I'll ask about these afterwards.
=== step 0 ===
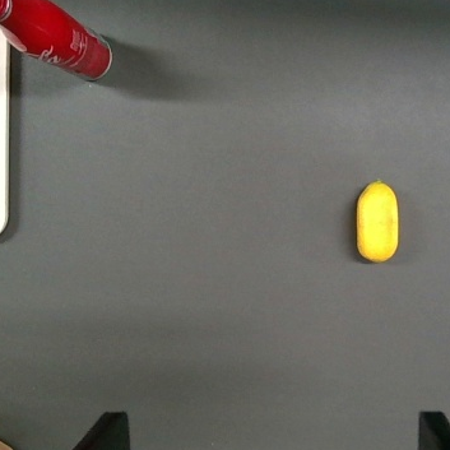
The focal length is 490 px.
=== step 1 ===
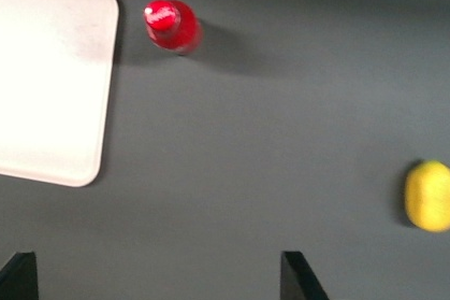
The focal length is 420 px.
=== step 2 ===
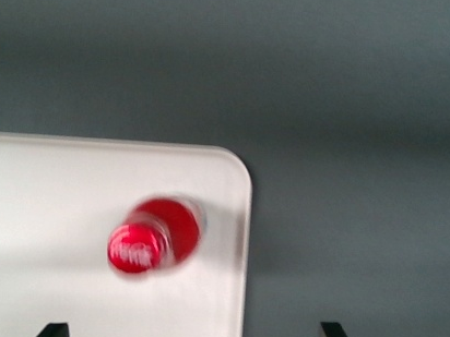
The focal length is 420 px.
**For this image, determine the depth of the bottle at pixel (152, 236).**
About 26.0 centimeters

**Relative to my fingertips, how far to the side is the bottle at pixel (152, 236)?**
3.0 centimeters left

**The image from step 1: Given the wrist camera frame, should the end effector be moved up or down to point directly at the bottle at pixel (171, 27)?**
Up

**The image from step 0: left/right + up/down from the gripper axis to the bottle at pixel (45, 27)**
20.5 centimeters left / 20.9 centimeters up

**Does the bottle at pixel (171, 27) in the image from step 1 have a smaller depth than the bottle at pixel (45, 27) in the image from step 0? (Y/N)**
Y

